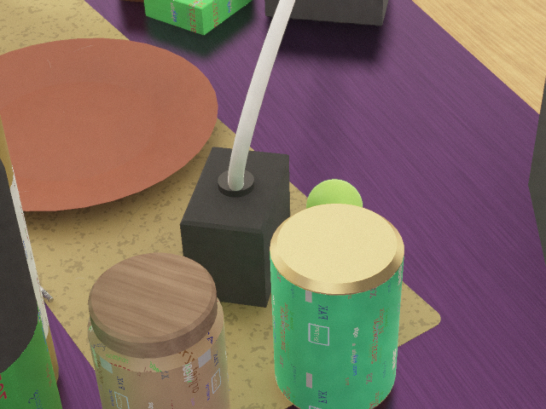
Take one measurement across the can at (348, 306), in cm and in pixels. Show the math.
Physical size ≈ 7.1 cm
Edge pixels: (272, 306), (399, 306)
Size in pixels = 399 - 272 = 127 px
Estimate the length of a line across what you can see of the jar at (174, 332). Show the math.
Physical size ≈ 6.9 cm
Edge pixels: (89, 339), (224, 328)
Size in pixels = √((224 - 89)² + (339 - 328)²) = 135 px
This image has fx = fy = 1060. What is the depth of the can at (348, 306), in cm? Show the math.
Depth = focal length · physical size / size in pixels = 1060 · 7.1 / 127 = 59.3 cm
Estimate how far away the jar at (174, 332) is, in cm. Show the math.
Depth = focal length · physical size / size in pixels = 1060 · 6.9 / 135 = 54.2 cm
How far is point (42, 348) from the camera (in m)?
0.488
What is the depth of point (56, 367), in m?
0.656
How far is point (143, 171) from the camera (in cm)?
79.7
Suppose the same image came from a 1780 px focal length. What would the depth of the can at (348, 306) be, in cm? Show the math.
Depth = focal length · physical size / size in pixels = 1780 · 7.1 / 127 = 99.5 cm
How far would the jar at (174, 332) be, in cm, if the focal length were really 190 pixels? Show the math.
Depth = focal length · physical size / size in pixels = 190 · 6.9 / 135 = 9.7 cm
